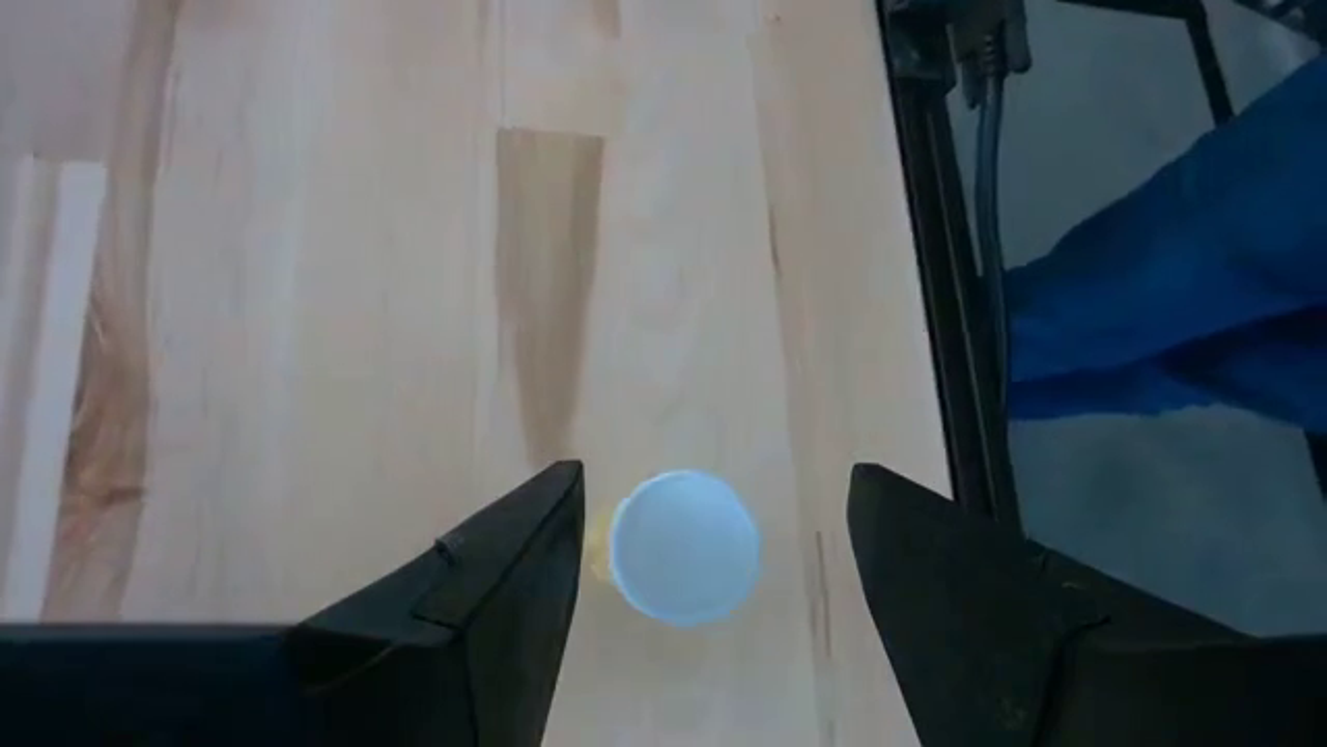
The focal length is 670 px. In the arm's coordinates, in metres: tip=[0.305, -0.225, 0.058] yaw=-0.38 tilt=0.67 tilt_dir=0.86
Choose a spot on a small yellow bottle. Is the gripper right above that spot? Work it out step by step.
Small yellow bottle: pixel (674, 548)
Spot straight below the gripper: (719, 500)
Gap right in the picture ≈ -0.008 m
Gap up in the picture ≈ -0.007 m
Picture right, in the arm's axes = (cos(yaw), sin(yaw)) = (cos(-0.38), sin(-0.38)) = (0.929, -0.371)
Picture up, in the arm's axes = (-sin(yaw), cos(yaw)) = (0.371, 0.929)
Move = gap right × picture right + gap up × picture up = -0.008 × (0.929, -0.371) + (-0.007) × (0.371, 0.929) = (-0.010, -0.004) m
New position = tip + move = (0.305, -0.225) + (-0.010, -0.004) = (0.295, -0.229) m
Distance to move = √((-0.010)² + (-0.004)²) = 0.011 m
Lined up (within 0.02 m)? 0.011 < 0.02, so yes
